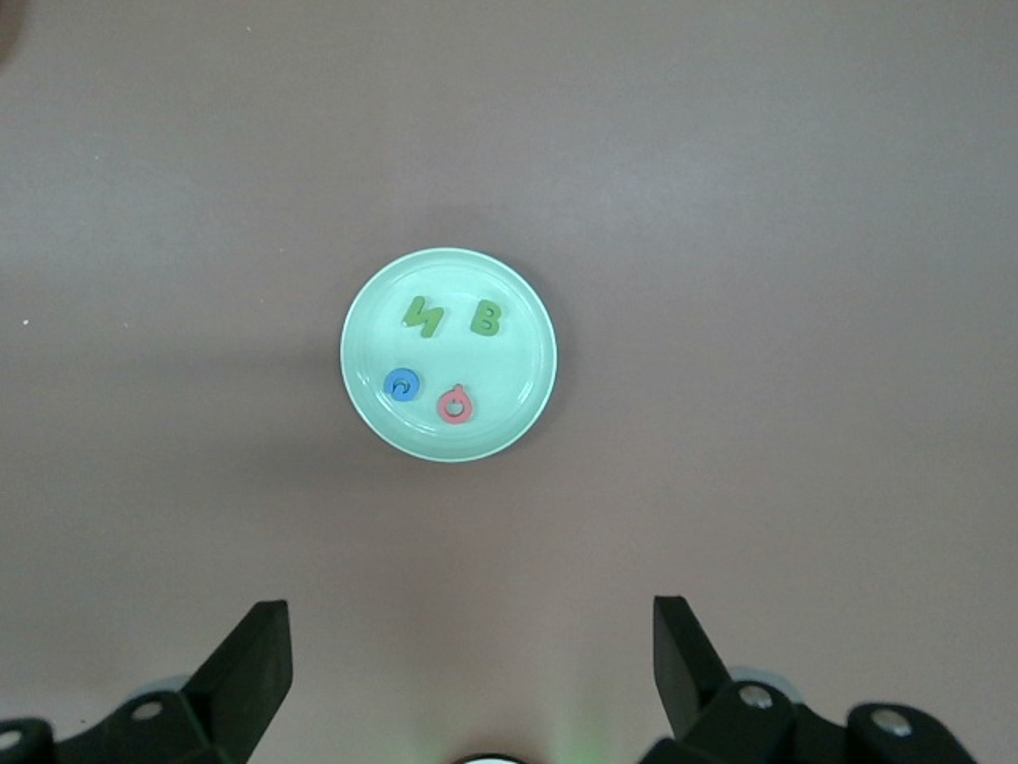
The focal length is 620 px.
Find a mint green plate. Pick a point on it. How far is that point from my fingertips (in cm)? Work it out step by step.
Where the fingertips would meet: at (472, 608), depth ≈ 16.4 cm
Mint green plate: at (447, 346), depth ≈ 58.3 cm
Ahead = object depth - fingertip depth = 58.3 - 16.4 = 41.9 cm
Right of the fingertips ≈ -5.1 cm
Down from the fingertips ≈ -9.6 cm
Total distance = sqrt(ahead^2 + right^2 + down^2) = sqrt(41.9^2 + (-5.1)^2 + (-9.6)^2) = 43.3 cm
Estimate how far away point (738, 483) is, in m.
0.60
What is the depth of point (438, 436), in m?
0.59
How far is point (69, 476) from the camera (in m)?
0.62
